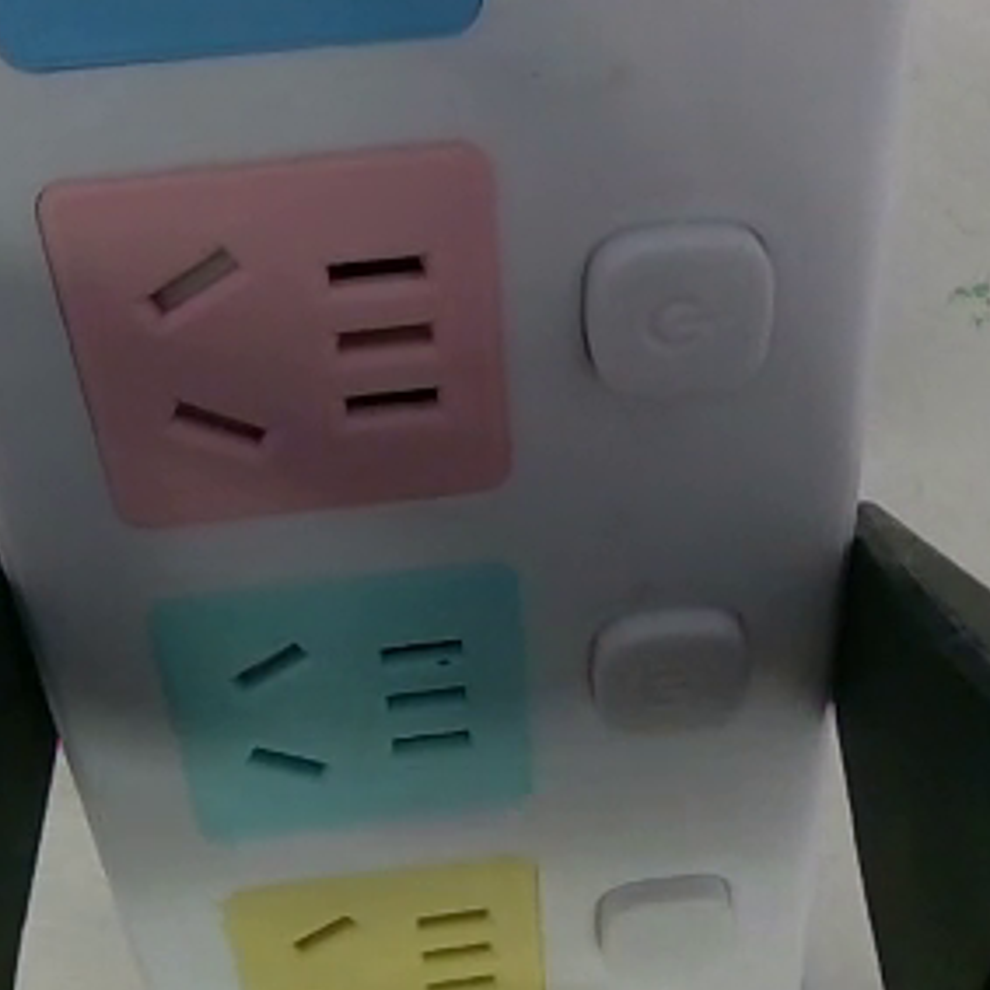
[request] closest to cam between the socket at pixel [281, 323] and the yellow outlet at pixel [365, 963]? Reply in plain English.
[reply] Comparing how far the socket at pixel [281, 323] and the yellow outlet at pixel [365, 963] are from the camera, the nearer is the socket.
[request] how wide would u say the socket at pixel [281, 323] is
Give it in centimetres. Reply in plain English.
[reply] Edge to edge, the socket at pixel [281, 323] spans 3.3 cm.
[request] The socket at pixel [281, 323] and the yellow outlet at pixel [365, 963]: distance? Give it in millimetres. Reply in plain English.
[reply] The real-world distance between the socket at pixel [281, 323] and the yellow outlet at pixel [365, 963] is approximately 84 mm.
